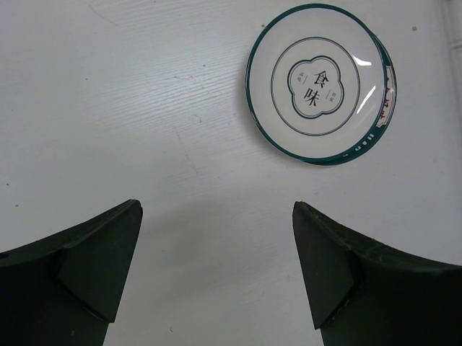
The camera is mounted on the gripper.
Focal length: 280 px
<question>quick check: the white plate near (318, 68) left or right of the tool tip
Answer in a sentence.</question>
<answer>The lateral correction needed for the white plate near (318, 68) is to the right.</answer>
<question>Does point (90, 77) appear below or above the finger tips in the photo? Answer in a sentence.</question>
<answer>In the photo, point (90, 77) is above the finger tips.</answer>
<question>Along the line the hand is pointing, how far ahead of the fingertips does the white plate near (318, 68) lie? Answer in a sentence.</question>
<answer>Looking down the gripper's axis, the fingertips are behind the white plate near (318, 68) by 23.7 cm.</answer>
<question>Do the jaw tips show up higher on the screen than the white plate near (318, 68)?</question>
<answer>No.</answer>
